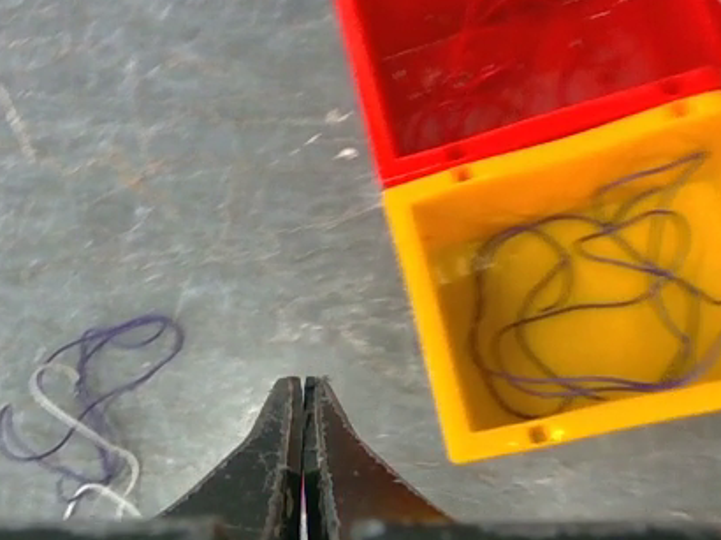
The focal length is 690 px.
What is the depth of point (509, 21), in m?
0.371
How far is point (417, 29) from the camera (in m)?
0.370
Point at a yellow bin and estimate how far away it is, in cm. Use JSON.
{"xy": [633, 271], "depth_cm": 33.4}
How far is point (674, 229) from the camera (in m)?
0.333
